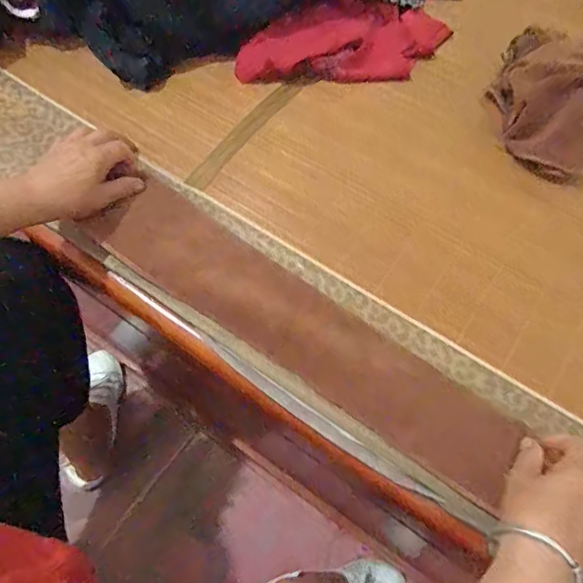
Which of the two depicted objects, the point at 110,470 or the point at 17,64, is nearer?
the point at 17,64

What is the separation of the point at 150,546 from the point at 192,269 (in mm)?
558

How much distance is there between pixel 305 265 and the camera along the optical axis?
0.504m

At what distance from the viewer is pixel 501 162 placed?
1.962 ft

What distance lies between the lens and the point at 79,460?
80.3 centimetres

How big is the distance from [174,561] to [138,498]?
119 mm

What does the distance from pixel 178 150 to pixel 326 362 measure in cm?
32.3

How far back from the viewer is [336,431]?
435 millimetres

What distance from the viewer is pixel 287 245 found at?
0.517 metres

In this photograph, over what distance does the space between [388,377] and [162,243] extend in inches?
10.73

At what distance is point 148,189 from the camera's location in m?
0.541

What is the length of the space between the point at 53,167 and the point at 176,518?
2.045ft

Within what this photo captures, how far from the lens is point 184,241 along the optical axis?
510 millimetres

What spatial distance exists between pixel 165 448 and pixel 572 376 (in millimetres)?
663

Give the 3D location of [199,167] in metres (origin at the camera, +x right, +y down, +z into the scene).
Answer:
(-0.111, -0.150, 0.568)

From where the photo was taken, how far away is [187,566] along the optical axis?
779 millimetres

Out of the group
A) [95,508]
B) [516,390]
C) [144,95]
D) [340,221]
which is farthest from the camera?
[95,508]

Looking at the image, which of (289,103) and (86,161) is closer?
(86,161)

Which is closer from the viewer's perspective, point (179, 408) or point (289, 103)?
point (289, 103)

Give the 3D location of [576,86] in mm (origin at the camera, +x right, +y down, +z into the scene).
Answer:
(338, -243, 556)

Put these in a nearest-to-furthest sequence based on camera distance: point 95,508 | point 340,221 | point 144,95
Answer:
1. point 340,221
2. point 144,95
3. point 95,508

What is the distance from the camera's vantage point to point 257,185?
1.805ft

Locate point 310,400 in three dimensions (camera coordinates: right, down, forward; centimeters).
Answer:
(1.8, 10.3, 44.5)
